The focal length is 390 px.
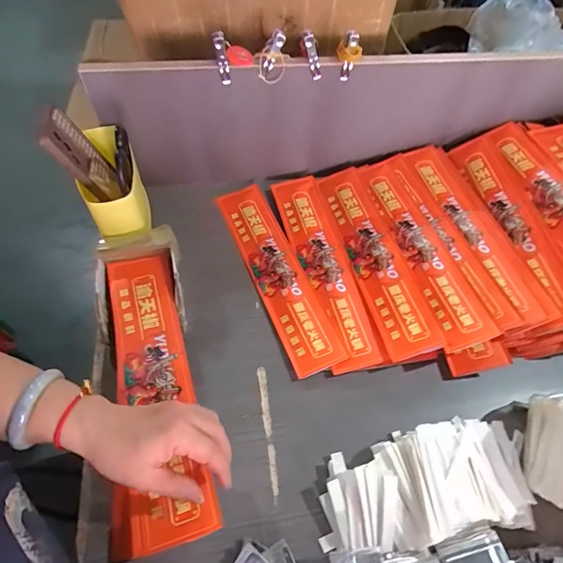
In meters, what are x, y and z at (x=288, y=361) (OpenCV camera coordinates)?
(0.010, 0.104, 0.508)

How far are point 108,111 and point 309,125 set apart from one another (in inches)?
12.52

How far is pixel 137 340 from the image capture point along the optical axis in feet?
1.57

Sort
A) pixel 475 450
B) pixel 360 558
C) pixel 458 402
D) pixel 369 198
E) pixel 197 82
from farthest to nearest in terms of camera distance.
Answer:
1. pixel 369 198
2. pixel 197 82
3. pixel 458 402
4. pixel 475 450
5. pixel 360 558

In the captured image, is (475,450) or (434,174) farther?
(434,174)

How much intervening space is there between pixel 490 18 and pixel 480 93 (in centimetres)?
30.5

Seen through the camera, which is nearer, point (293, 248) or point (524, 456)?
point (524, 456)

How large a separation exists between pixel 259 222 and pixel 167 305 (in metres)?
0.21

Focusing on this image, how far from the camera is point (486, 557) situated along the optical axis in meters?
0.37

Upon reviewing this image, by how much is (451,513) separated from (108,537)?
34.8 centimetres

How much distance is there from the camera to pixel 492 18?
75.8cm

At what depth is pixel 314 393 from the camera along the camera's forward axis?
0.50m

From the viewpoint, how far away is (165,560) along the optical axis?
1.284 feet

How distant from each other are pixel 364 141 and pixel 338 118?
2.64 inches

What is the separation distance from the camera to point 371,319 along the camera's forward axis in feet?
1.71

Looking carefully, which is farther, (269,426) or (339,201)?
(339,201)

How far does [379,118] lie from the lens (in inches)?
23.67

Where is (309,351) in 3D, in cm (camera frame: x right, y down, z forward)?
(3.7, 9.1, 50.5)

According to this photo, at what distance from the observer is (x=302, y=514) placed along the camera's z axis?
42.0 cm

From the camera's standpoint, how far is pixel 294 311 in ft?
1.76

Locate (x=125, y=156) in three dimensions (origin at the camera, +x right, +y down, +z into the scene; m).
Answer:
(-0.188, -0.150, 0.469)

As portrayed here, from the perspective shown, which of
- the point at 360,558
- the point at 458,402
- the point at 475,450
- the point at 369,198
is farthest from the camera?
the point at 369,198

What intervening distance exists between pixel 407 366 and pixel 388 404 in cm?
5.7
